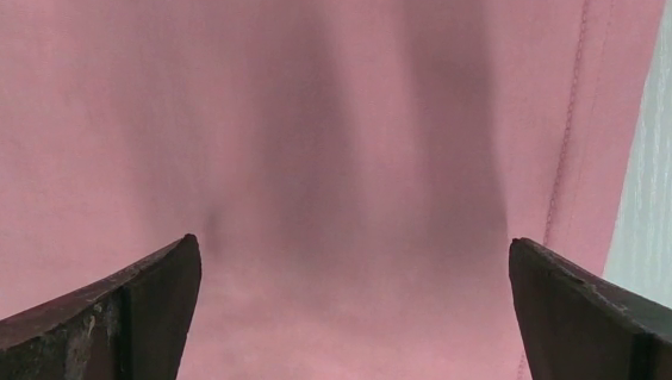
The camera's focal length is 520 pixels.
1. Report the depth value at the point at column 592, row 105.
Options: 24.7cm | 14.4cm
14.4cm
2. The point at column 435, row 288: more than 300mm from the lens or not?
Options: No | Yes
No
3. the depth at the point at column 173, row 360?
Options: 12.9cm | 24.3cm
12.9cm
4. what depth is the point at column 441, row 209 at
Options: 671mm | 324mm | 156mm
156mm
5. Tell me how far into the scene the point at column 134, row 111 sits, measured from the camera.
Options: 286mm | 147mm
147mm
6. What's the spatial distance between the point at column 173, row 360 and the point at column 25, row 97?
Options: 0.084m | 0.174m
0.084m
